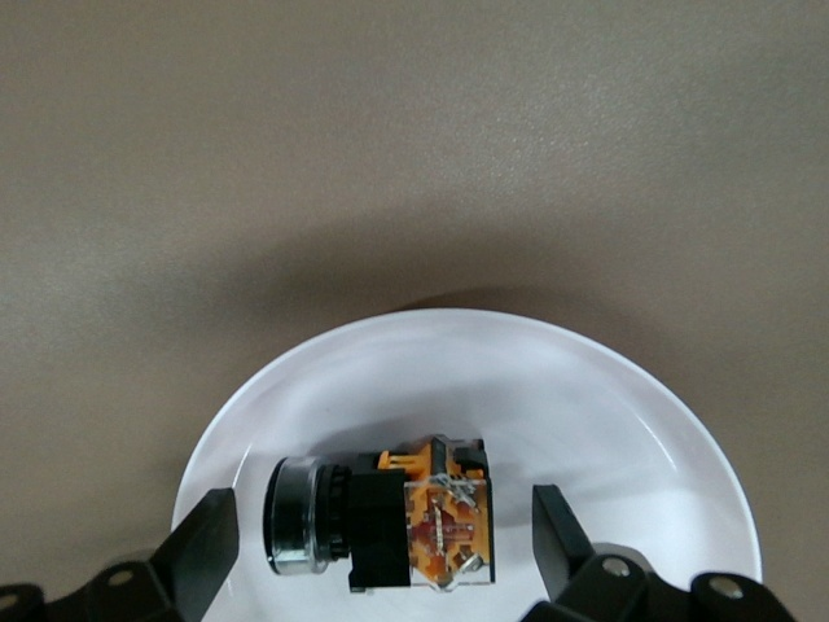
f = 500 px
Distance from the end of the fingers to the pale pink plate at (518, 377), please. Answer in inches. About 2.3 in.
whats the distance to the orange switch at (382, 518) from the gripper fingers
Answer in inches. About 0.7 in.
